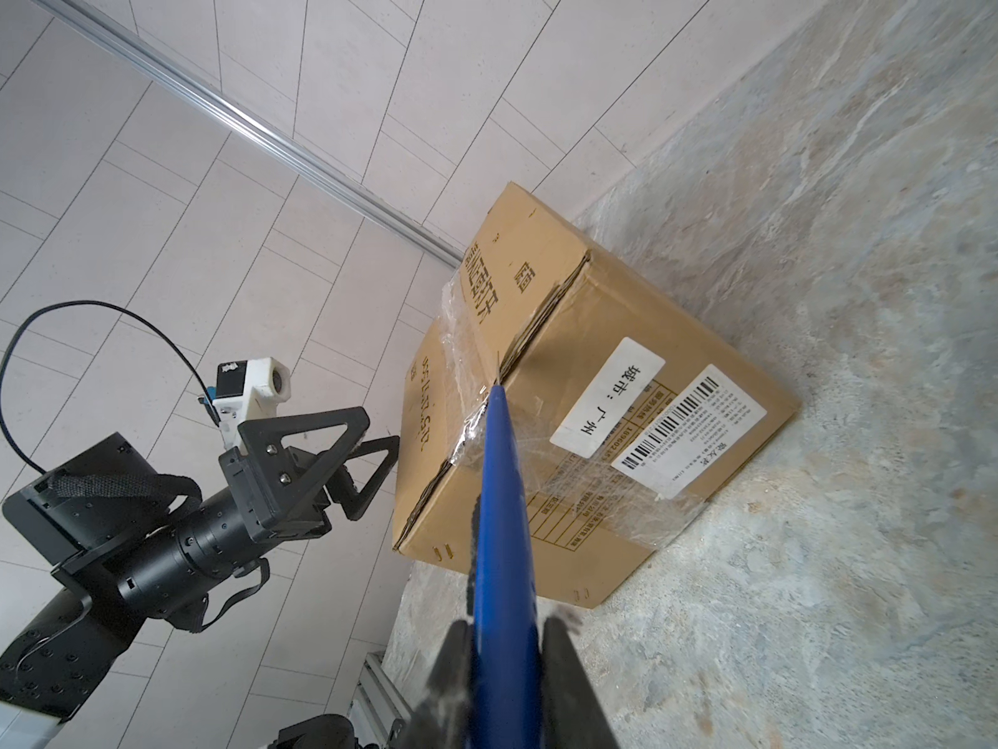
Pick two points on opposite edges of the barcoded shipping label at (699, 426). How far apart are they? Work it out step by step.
Real size ≈ 7.8 cm
Edges: (643, 483), (739, 387)
Size in pixels = √((739 − 643)² + (483 − 387)²) = 136 px
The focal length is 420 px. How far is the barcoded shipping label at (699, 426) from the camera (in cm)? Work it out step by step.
Distance from the camera = focal length × real size ÷ size in pixels = 420 × 7.8 ÷ 136 = 24.1 cm
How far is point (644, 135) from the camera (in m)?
0.578
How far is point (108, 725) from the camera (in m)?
0.568
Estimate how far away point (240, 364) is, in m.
0.344
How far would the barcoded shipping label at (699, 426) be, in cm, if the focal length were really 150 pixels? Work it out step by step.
Distance from the camera = focal length × real size ÷ size in pixels = 150 × 7.8 ÷ 136 = 8.6 cm
